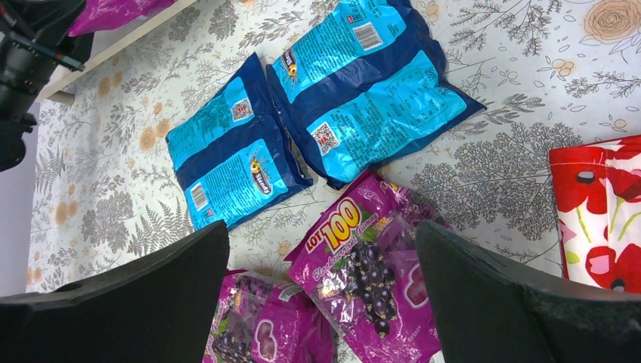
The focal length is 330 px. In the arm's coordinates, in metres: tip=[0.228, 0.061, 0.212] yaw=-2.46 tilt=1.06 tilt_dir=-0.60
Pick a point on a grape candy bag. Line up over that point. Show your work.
Grape candy bag: pixel (270, 327)
Going straight down, the gripper lands at: (417, 223)
Gap right in the picture ≈ -0.130 m
Gap up in the picture ≈ -0.100 m
Picture right, in the arm's axes = (cos(yaw), sin(yaw)) = (cos(-2.46), sin(-2.46)) = (-0.777, -0.630)
Picture up, in the arm's axes = (-sin(yaw), cos(yaw)) = (0.630, -0.777)
Move = gap right · picture right + gap up · picture up = -0.130 · (-0.777, -0.630) + (-0.100) · (0.630, -0.777) = (0.038, 0.160) m
Target = tip + move = (0.228, 0.061) + (0.038, 0.160) = (0.266, 0.221) m
Distance to move = √(0.038² + 0.160²) = 0.164 m
Already lined up (within 0.02 m)? 0.164 ≥ 0.02, so no
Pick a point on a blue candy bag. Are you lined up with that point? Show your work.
Blue candy bag: pixel (239, 175)
Going straight down, the gripper lands at: (417, 223)
Gap right in the picture ≈ -0.202 m
Gap up in the picture ≈ 0.058 m
Picture right, in the arm's axes = (cos(yaw), sin(yaw)) = (cos(-2.46), sin(-2.46)) = (-0.777, -0.630)
Picture up, in the arm's axes = (-sin(yaw), cos(yaw)) = (0.630, -0.777)
Move = gap right · picture right + gap up · picture up = -0.202 · (-0.777, -0.630) + 0.058 · (0.630, -0.777) = (0.193, 0.082) m
Target = tip + move = (0.228, 0.061) + (0.193, 0.082) = (0.421, 0.143) m
Distance to move = √(0.193² + 0.082²) = 0.210 m
Lined up (within 0.02 m)? 0.210 ≥ 0.02, so no
